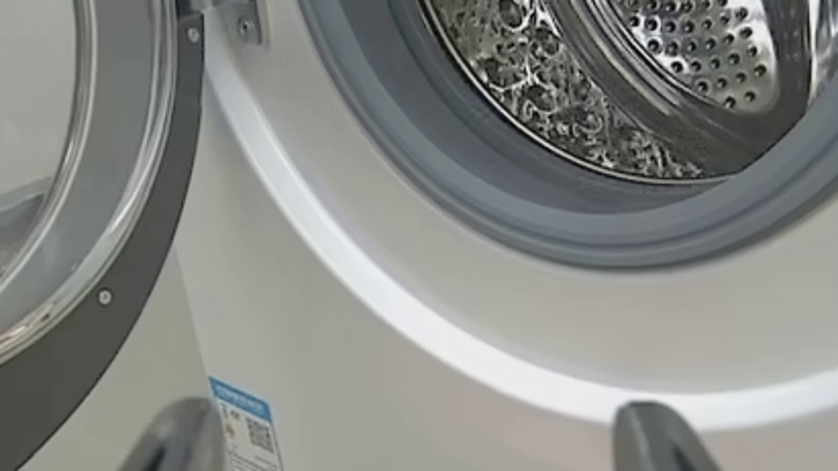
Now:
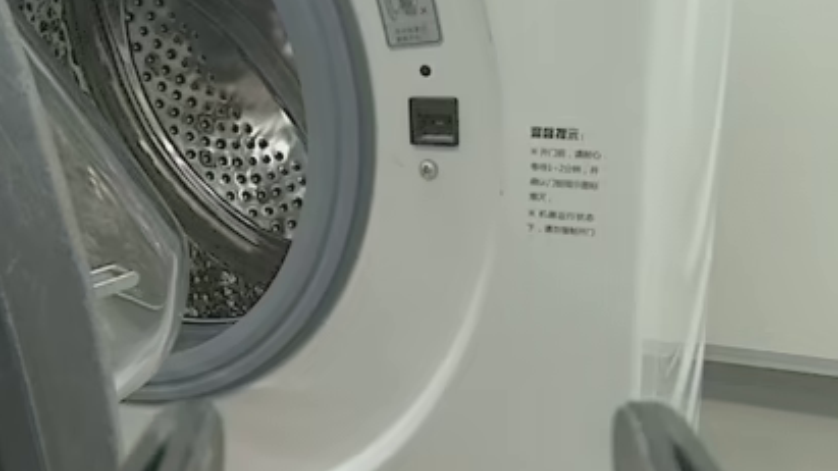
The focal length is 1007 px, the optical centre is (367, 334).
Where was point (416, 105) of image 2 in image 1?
out of view
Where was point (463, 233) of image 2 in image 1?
out of view
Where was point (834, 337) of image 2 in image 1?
out of view
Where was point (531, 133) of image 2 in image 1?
out of view
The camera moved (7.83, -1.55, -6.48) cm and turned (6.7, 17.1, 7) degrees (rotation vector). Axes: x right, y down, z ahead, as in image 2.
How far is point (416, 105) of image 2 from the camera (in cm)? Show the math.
Same point in image 1: out of view, so can't triangulate
Depth: about 42.1 cm
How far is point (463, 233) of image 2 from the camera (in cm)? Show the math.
Same point in image 1: out of view, so can't triangulate
Depth: about 43.8 cm
